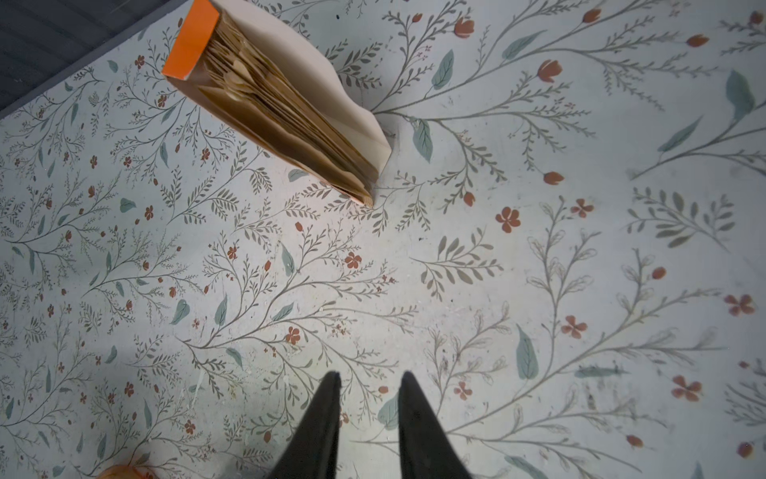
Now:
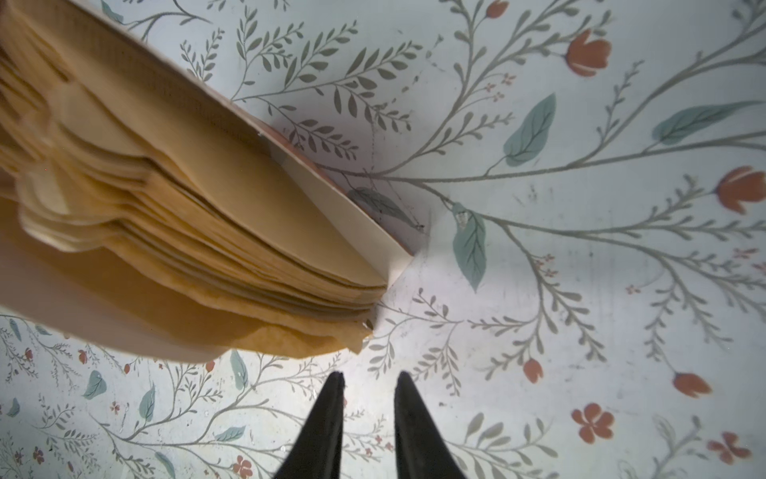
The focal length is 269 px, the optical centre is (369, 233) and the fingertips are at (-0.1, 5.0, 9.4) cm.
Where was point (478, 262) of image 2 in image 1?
[428, 145]
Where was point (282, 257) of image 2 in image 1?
[321, 119]
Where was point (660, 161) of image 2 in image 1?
[508, 67]
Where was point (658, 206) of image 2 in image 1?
[513, 89]
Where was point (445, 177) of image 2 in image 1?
[403, 105]
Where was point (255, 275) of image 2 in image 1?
[309, 126]
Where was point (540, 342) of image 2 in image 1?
[469, 180]
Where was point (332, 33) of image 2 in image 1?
[334, 48]
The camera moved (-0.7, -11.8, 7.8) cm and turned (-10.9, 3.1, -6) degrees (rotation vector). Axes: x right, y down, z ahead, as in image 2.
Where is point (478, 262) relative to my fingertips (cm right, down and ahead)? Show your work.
Same point in image 1: (428, 145)
Lens distortion: small
With the camera's turn undone = (428, 145) rotated by (10.9, -3.1, 6) degrees = (429, 92)
Disparity in y = 92 − 262 = -170 px
Pixels from centre = 92 − 233 = -141 px
Depth = (focal length × move down − pixels from centre × move ahead) / disparity = (269 × (-11.8) − (-141) × 7.8) / (-170) = (-3174.2 − (-1099.8)) / (-170) = -2074.4 / (-170) = 12.2 cm
Right of the camera = (x − centre x) × depth / focal length = (478 − 369) × 12.2 / 269 = 4.9 cm
Down from the camera = (y − centre y) × depth / focal length = (262 − 233) × 12.2 / 269 = 1.3 cm
Offset = (right, down, depth) − fingertips = (4.9, 1.3, 12.2) − (-0.1, 5.0, 9.4) = (5.0, -3.7, 2.8) cm
Would the fingertips close on that exact spot? no
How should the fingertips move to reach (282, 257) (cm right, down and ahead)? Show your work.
Same point in image 1: (321, 119)
Lens distortion: small
With the camera's turn undone = (321, 119) rotated by (10.9, -3.1, 6) degrees = (316, 45)
Disparity in y = 45 − 257 = -212 px
Pixels from centre = 45 − 233 = -188 px
Depth = (focal length × move down − pixels from centre × move ahead) / disparity = (269 × (-11.8) − (-188) × 7.8) / (-212) = (-3174.2 − (-1466.4)) / (-212) = -1707.8 / (-212) = 8.1 cm
Right of the camera = (x − centre x) × depth / focal length = (282 − 369) × 8.1 / 269 = -2.6 cm
Down from the camera = (y − centre y) × depth / focal length = (257 − 233) × 8.1 / 269 = 0.7 cm
Offset = (right, down, depth) − fingertips = (-2.6, 0.7, 8.1) − (-0.1, 5.0, 9.4) = (-2.5, -4.3, -1.3) cm
Would the fingertips close on that exact spot? no
